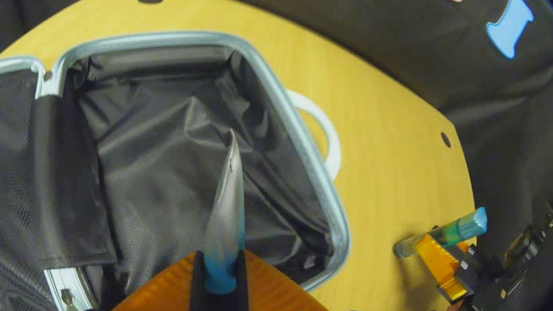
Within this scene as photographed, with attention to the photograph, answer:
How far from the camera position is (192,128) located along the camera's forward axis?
0.253 meters

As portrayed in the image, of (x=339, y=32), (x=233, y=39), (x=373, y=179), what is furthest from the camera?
(x=339, y=32)

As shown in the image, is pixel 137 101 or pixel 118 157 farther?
pixel 137 101

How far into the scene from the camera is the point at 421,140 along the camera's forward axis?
0.521 m

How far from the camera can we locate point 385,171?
1.290ft

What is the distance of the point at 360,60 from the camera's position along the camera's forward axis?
1.884 feet

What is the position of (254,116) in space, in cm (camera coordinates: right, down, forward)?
(-2.4, -4.9, 27.6)

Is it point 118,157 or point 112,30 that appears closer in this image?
point 118,157

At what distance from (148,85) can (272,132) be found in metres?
0.158

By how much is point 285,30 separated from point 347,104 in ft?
0.774

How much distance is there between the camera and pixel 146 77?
0.246m

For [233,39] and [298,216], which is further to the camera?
[233,39]

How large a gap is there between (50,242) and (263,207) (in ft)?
0.644

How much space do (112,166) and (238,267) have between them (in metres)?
0.162

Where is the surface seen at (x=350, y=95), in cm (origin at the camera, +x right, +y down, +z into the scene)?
(15.0, -13.2, 46.1)

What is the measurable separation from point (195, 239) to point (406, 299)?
0.340m

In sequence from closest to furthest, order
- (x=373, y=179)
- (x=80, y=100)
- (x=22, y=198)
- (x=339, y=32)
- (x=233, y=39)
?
(x=22, y=198)
(x=80, y=100)
(x=233, y=39)
(x=373, y=179)
(x=339, y=32)

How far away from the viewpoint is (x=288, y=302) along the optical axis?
86 mm

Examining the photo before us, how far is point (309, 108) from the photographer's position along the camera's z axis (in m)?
0.299

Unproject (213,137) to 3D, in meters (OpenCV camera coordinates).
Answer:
(-0.067, -0.022, 0.261)

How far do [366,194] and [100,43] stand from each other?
0.401 m

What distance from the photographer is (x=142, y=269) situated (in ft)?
0.550

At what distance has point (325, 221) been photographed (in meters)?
0.216
